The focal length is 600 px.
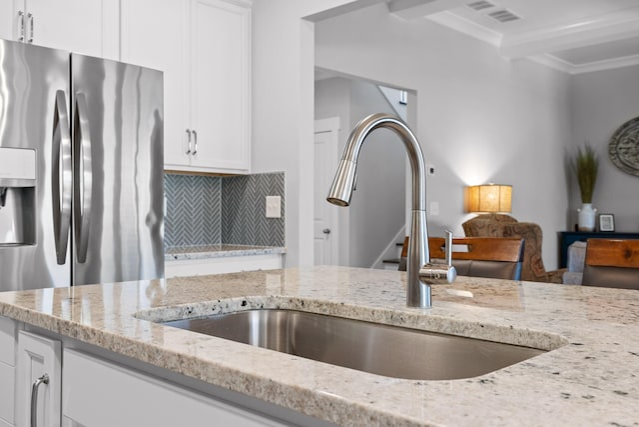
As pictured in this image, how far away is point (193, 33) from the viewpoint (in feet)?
10.8

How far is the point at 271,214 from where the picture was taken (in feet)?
11.6

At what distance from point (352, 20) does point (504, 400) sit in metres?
4.27

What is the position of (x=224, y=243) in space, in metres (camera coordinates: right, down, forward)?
(-0.62, 0.19, 3.87)

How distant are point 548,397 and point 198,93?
2.99 metres

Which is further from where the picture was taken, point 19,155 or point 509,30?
point 509,30

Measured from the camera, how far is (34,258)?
7.85ft

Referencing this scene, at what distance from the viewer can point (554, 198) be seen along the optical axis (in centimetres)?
730

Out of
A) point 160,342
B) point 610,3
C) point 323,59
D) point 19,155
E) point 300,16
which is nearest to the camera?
point 160,342

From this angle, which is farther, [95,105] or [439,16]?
[439,16]

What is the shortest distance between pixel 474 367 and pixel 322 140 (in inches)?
204

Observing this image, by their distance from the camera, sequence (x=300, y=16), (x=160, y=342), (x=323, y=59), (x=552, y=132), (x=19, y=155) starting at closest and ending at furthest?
(x=160, y=342) < (x=19, y=155) < (x=300, y=16) < (x=323, y=59) < (x=552, y=132)

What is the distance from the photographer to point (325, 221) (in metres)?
5.98

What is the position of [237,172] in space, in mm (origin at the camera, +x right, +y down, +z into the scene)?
(-493, -245, 3574)

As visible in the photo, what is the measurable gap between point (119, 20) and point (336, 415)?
2797mm

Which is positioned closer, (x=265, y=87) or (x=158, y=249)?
(x=158, y=249)

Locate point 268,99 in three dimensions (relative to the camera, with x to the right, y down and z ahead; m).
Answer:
(-0.30, -0.67, 3.54)

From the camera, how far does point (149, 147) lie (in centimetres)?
282

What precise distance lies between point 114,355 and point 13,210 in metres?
1.72

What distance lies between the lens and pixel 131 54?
300 centimetres

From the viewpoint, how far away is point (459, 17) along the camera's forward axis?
17.9ft

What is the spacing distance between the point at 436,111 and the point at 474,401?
4.92 m

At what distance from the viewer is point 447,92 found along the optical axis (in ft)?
17.9
